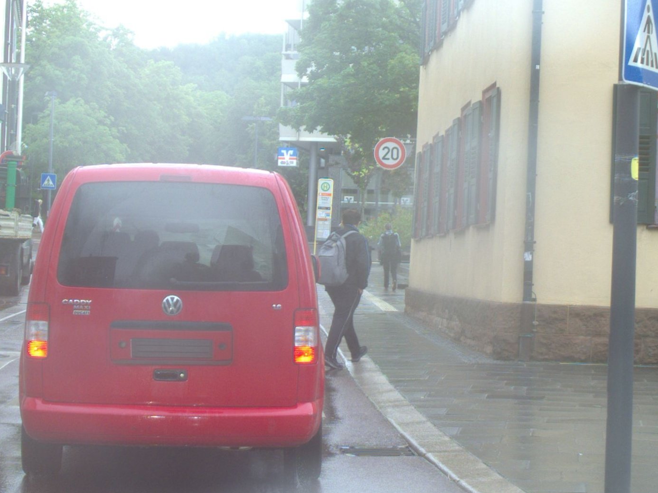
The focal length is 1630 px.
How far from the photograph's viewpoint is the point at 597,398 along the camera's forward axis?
59.1 feet

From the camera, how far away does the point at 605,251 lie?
1834 centimetres

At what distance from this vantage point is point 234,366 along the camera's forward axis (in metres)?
8.56

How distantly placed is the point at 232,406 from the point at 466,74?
16.5 meters

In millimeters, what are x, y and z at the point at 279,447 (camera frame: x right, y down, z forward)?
(-256, 1045, 8535)

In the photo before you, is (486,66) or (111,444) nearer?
(111,444)

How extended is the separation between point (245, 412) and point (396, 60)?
27.0 metres

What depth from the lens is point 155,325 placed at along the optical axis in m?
8.53

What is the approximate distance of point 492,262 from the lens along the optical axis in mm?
20197

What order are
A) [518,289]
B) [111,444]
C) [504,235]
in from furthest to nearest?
[504,235]
[518,289]
[111,444]

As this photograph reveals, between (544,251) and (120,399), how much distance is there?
10177 millimetres

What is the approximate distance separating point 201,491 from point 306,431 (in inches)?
25.9

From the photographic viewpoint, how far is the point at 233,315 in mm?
8536

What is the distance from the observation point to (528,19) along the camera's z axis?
18.1 metres

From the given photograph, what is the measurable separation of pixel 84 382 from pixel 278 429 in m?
1.04

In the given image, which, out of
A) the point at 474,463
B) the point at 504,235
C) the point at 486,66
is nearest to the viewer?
the point at 474,463

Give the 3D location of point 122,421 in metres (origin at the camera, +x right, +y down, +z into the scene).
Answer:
(-1.07, 0.90, 8.43)

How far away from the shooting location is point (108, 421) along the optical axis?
842 cm

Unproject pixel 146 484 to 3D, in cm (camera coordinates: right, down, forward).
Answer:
(-98, 126, 869)

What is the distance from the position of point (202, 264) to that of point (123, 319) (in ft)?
1.65

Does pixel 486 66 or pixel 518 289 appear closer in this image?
pixel 518 289

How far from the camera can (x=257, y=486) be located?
28.2 feet

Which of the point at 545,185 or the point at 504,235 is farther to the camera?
the point at 504,235
